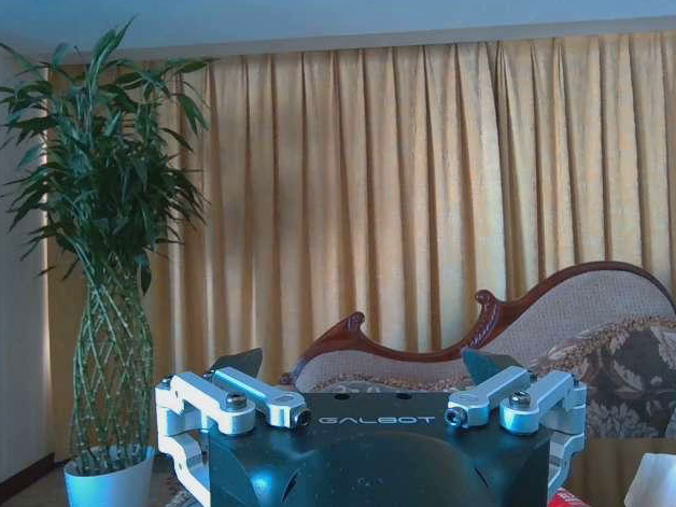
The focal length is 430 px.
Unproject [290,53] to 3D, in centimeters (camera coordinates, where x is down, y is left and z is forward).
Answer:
(-115.7, 27.7, 245.4)

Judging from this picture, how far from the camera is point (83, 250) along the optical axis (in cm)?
172.5

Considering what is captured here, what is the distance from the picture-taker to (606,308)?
1.707 metres

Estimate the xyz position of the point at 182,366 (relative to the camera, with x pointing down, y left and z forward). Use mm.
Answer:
(629, 864, 2346)

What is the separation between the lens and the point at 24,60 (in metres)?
1.732

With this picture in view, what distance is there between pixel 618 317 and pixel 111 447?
84.52 inches

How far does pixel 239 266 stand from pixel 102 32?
133.5 centimetres

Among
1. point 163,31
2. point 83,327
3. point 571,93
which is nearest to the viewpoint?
point 83,327

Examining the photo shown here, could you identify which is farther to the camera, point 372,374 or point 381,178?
point 381,178

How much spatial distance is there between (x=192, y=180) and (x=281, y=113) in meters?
0.640

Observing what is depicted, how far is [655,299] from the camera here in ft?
5.663

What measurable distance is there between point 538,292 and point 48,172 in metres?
2.037

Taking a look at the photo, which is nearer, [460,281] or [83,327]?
[83,327]

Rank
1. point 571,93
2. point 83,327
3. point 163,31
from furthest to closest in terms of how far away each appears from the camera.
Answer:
1. point 571,93
2. point 163,31
3. point 83,327

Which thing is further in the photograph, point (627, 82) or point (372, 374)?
point (627, 82)

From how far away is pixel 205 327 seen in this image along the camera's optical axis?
2416 millimetres

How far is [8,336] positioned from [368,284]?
1907 millimetres

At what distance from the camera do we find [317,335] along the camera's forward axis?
2.384m

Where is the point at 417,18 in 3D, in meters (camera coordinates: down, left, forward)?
(-1.134, -0.382, 2.044)

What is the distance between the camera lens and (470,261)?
2.360m

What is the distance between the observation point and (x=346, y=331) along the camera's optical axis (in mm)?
1846

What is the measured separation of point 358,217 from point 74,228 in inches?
53.99

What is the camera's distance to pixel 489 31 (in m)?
2.294
